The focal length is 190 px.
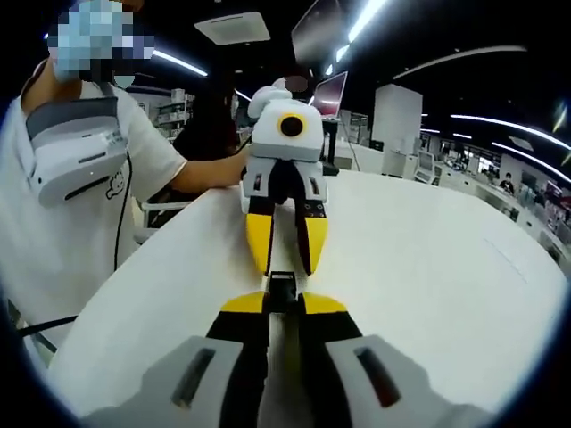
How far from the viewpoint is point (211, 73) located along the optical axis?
12.465 ft

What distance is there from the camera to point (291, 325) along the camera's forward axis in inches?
4.47

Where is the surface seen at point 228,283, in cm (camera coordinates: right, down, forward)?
(-4.9, 6.2, 15.1)

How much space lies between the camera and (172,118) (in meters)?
4.48

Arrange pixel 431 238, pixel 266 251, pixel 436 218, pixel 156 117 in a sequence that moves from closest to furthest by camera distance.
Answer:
pixel 266 251, pixel 431 238, pixel 436 218, pixel 156 117

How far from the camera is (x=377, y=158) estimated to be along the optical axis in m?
1.87

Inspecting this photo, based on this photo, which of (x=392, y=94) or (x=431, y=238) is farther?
(x=392, y=94)

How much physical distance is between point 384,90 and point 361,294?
5.51m

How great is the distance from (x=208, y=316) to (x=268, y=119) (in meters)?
0.19

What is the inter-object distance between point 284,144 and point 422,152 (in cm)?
355.3

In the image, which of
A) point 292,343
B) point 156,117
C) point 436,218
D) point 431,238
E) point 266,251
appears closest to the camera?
point 292,343

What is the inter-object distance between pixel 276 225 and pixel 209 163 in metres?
0.22

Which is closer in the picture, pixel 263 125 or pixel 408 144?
pixel 263 125

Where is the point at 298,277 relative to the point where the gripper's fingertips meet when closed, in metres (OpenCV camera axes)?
(0.001, 0.002, 0.032)

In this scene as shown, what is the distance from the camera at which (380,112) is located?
4.01 m

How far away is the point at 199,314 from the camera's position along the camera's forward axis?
0.392 feet

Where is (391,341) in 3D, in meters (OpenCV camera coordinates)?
(0.075, 0.090, 0.094)

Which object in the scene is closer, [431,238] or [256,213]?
[256,213]

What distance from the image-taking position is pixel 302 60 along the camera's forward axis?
966mm

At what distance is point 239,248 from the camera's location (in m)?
0.20

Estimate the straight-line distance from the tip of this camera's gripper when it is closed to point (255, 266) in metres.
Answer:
0.06

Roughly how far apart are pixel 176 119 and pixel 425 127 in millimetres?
7494

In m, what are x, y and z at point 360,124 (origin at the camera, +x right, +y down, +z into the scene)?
(2.176, -2.549, 4.644)

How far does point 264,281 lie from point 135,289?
122 millimetres

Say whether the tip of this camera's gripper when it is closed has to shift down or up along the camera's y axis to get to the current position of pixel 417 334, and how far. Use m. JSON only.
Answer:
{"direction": "down", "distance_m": 0.037}

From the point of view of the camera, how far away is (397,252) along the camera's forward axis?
7.57 inches

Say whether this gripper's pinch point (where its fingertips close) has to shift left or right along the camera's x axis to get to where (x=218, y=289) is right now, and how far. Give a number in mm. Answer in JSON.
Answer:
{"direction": "left", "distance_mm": 68}
